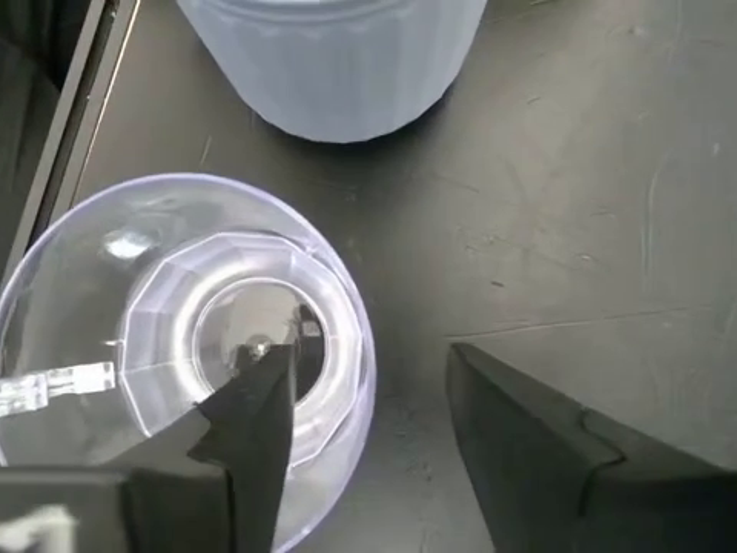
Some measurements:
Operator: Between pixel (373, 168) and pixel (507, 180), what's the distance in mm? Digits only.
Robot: 46
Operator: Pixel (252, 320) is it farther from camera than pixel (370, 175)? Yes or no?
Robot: no
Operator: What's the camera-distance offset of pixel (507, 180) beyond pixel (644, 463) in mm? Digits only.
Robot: 113
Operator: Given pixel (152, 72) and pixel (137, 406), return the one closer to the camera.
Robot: pixel (137, 406)
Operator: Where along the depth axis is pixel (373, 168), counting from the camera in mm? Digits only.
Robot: 178
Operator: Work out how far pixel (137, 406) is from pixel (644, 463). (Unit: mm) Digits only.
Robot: 132
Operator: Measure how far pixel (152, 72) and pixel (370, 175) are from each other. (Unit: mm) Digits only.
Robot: 97
